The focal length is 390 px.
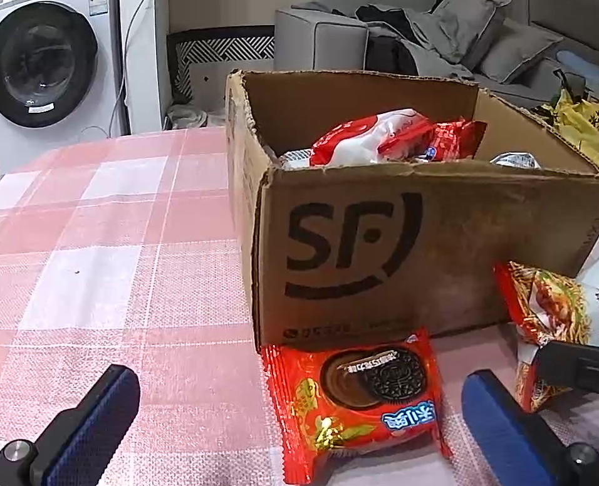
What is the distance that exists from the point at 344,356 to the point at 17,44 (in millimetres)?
2213

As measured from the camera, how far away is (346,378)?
0.685ft

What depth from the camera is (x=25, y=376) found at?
0.219 meters

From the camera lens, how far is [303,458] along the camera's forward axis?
181 mm

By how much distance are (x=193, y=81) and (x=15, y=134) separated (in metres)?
1.309

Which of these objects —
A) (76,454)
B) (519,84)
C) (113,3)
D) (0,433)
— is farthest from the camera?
(519,84)

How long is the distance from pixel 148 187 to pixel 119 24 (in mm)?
1809

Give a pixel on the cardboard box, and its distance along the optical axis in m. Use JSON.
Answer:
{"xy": [410, 253], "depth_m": 0.215}

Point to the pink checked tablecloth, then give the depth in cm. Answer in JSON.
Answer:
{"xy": [60, 272], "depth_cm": 31.0}

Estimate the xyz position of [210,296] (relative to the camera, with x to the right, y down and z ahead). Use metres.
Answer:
(-0.071, 0.042, 0.302)

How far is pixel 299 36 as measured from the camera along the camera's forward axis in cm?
188.0

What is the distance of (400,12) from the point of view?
214.0 centimetres

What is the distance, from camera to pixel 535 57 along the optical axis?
2.055 meters

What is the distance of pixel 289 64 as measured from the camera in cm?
212.9

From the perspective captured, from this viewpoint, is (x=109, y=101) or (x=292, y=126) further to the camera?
(x=109, y=101)

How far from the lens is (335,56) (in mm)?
1689

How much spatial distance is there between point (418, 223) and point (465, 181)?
0.035 meters

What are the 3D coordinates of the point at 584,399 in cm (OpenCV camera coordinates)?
(22.3, 12.0, 22.3)

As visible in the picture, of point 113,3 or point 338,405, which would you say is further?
point 113,3
